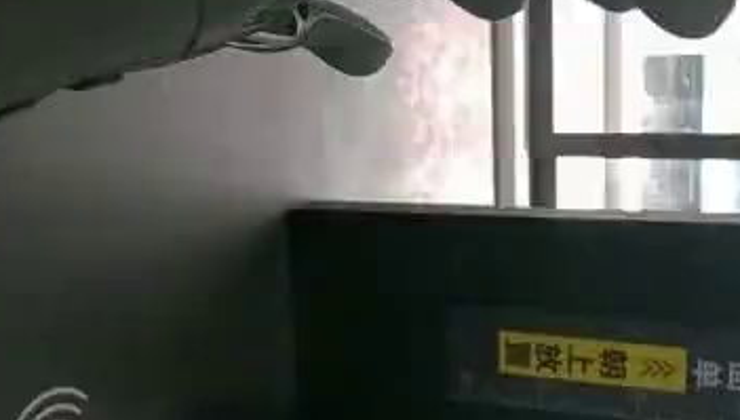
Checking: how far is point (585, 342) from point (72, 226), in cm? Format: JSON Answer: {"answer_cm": 23.2}
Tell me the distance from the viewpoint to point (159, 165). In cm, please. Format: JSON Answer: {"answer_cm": 42.0}
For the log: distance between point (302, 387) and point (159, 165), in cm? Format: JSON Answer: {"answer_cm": 15.7}
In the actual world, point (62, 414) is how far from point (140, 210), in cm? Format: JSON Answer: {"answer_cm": 9.2}
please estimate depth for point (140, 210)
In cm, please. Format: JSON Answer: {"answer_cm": 40.8}
